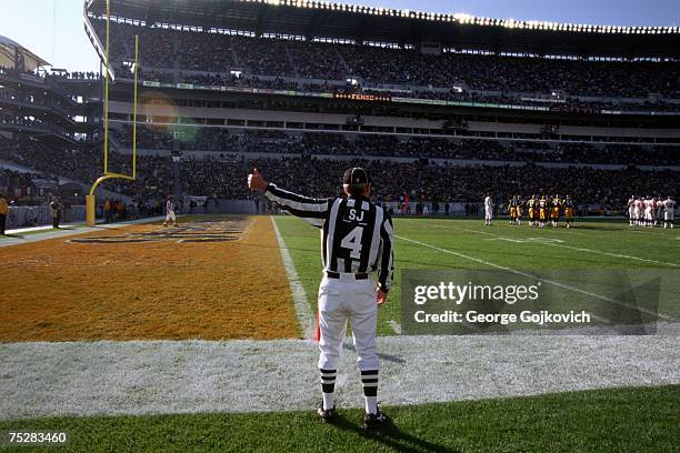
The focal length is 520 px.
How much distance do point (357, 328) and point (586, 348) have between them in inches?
124

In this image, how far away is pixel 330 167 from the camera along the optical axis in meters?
49.6

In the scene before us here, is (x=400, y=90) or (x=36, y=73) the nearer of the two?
(x=36, y=73)

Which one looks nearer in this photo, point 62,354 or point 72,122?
point 62,354

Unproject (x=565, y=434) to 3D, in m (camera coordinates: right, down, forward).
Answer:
(1.58, 1.46, 3.64)

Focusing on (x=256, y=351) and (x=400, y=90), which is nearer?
(x=256, y=351)

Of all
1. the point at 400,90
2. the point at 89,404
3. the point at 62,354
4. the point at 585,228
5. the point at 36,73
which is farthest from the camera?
the point at 400,90

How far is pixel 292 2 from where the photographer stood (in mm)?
50281

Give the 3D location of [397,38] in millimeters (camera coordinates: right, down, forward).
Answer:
(6515, -21444, 59000)

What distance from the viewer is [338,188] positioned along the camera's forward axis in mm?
45750

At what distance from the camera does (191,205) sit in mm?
43156

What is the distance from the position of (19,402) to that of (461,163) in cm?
5333

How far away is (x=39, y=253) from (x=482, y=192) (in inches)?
1626

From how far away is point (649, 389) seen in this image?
446 centimetres

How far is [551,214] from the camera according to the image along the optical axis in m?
29.0

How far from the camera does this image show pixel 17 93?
45000 millimetres

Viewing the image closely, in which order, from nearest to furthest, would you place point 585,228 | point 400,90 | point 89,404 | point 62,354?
point 89,404, point 62,354, point 585,228, point 400,90

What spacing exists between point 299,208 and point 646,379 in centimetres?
351

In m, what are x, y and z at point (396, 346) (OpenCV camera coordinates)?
(0.61, 1.32, 5.67)

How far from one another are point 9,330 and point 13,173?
32.3m

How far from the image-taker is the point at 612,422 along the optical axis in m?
3.81

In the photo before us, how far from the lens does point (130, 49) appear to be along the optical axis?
50438 mm

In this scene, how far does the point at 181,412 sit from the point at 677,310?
23.0ft
